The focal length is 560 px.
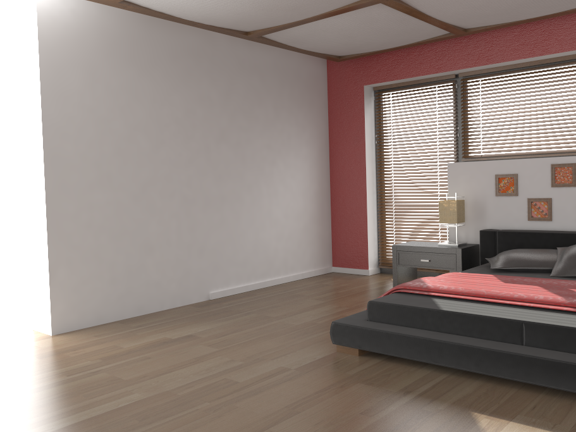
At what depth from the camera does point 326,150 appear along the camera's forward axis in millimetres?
6488

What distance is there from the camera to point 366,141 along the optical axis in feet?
20.4

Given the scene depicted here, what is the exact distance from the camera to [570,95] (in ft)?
16.3

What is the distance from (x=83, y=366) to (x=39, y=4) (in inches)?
99.4

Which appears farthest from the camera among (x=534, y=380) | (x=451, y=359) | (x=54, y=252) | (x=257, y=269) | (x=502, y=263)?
(x=257, y=269)

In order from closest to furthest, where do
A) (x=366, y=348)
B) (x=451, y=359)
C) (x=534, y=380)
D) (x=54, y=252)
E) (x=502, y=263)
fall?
1. (x=534, y=380)
2. (x=451, y=359)
3. (x=366, y=348)
4. (x=54, y=252)
5. (x=502, y=263)

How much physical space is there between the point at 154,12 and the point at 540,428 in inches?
144

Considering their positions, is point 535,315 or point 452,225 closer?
point 535,315

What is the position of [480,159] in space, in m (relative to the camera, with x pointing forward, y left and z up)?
(5.53, -1.89, 0.56)

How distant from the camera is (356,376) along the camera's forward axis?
9.88ft

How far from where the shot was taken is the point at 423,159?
5952mm

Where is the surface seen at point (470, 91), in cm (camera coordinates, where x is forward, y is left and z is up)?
(562, -183, 125)

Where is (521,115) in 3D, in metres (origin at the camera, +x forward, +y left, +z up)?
(5.27, -2.19, 0.94)

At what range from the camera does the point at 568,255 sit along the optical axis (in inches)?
162

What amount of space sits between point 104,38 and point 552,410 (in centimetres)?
387

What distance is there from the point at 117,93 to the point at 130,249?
1.25 m

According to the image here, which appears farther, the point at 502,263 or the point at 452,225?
the point at 452,225

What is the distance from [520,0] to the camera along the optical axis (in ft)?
13.4

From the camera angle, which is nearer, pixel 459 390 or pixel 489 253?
pixel 459 390

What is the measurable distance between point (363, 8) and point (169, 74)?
171cm

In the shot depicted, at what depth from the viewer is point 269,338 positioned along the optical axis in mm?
3809

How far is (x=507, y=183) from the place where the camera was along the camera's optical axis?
16.8 feet

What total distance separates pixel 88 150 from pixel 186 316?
1511mm
